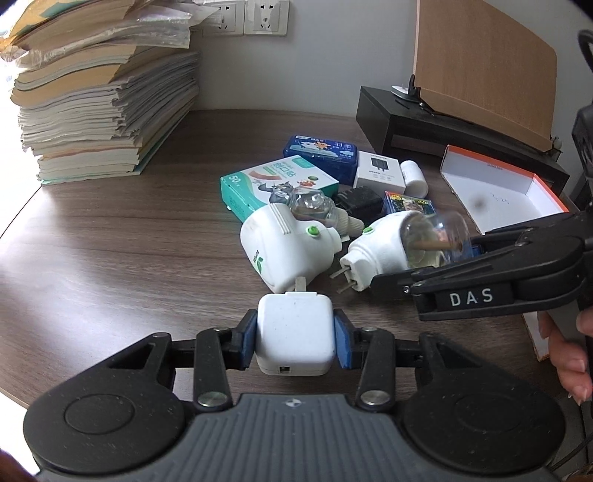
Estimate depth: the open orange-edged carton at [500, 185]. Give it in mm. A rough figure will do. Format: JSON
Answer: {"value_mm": 384}
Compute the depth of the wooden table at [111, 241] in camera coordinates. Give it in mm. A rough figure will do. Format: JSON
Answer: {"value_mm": 231}
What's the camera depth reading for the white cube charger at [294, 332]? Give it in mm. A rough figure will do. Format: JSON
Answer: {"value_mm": 131}
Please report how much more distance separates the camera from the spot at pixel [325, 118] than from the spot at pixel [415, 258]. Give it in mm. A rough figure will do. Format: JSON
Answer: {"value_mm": 332}
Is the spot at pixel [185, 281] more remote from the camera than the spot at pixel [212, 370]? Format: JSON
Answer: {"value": true}
